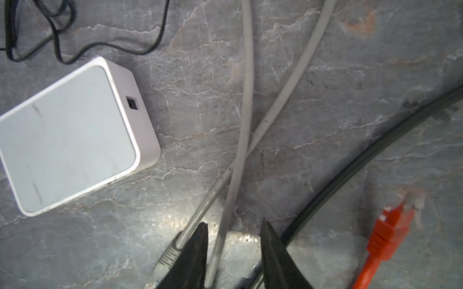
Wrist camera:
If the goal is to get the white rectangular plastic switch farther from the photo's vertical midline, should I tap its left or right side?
Right.
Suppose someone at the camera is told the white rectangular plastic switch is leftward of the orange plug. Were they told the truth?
Yes.
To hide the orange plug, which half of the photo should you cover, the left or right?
Right.
